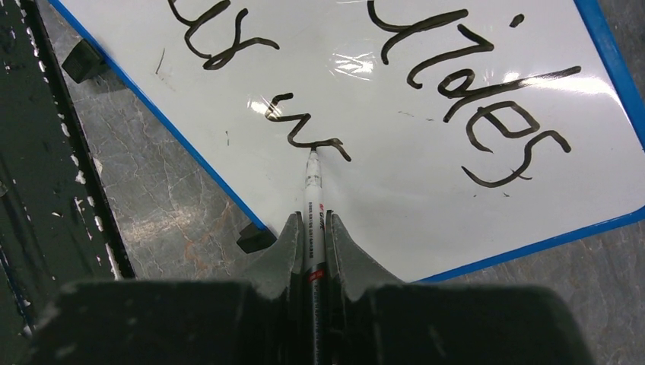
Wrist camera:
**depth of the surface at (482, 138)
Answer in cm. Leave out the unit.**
16.0

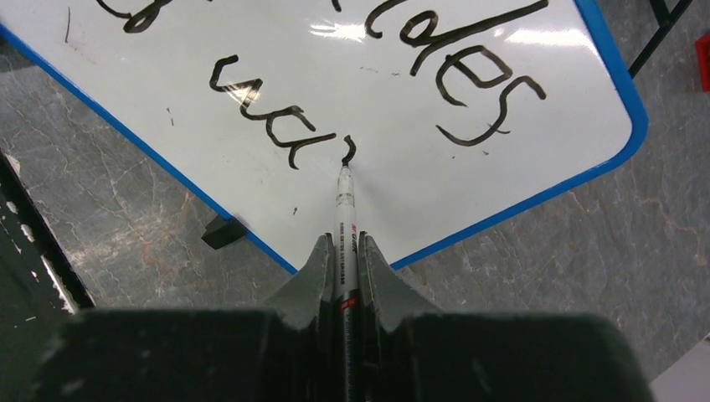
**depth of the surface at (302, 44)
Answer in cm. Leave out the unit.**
15.7

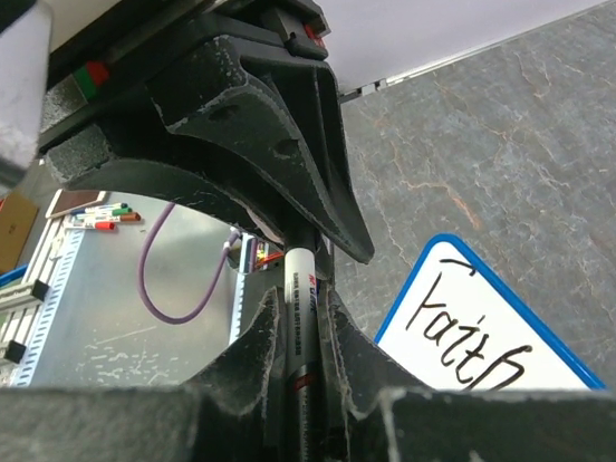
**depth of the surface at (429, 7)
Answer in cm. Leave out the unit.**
70.1

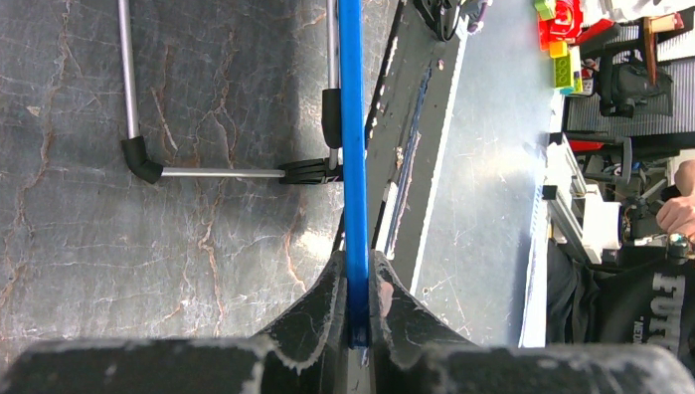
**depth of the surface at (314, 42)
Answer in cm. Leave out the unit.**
33.0

